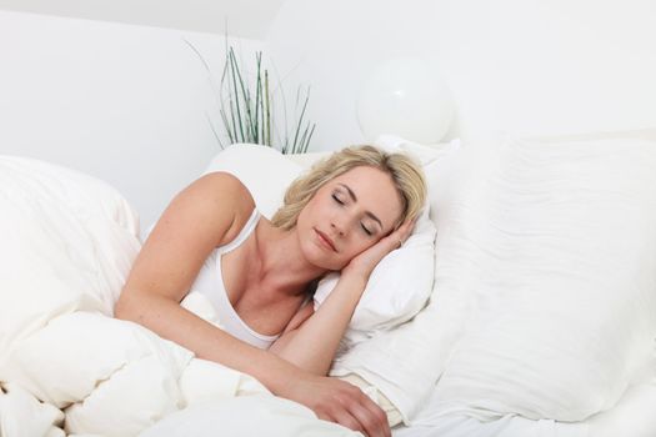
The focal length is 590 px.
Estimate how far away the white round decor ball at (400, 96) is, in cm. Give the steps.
Opposite edges: (356, 107), (455, 108)
Physical size ≈ 31.2 cm
Apparent size = sqrt((455 - 356)^2 + (108 - 107)^2) = 99 px
Depth = focal length * physical size / apparent size = 590 * 31.2 / 99 = 185.9 cm
